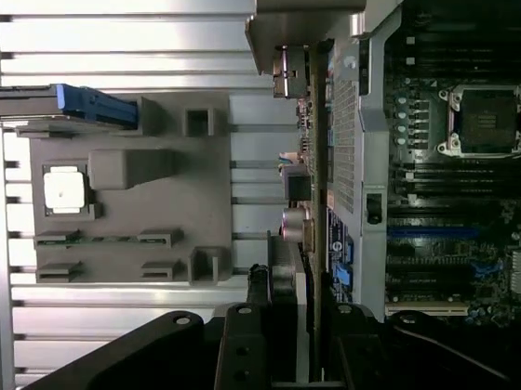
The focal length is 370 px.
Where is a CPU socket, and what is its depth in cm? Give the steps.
Position in the image: (487, 115)
Edge pixels: (484, 156), (485, 85)
Span in the image = sqrt((485 - 484)^2 + (156 - 85)^2) = 71 px
Actual span ≈ 7.4 cm
Depth = focal length * actual span / span in the image = 370 * 7.4 / 71 = 38.6 cm
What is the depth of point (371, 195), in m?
0.23
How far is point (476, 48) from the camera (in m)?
0.37
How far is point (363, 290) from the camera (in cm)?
23.7
